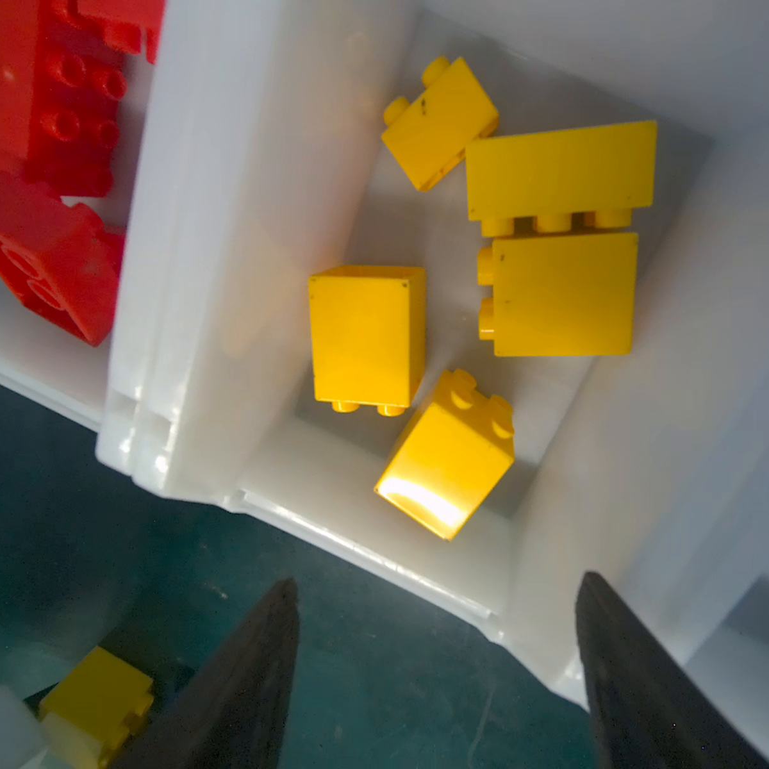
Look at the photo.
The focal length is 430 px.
> In which horizontal direction in the image should the gripper be moved to increase its clearance from the yellow lego seen at (452, 457)?
[a] left
[b] right
[a] left
> Picture-wise, does getting the yellow brick seen at (452, 116) to the yellow lego seen at (452, 457) require moving it down or up?
[a] up
[b] down
[b] down
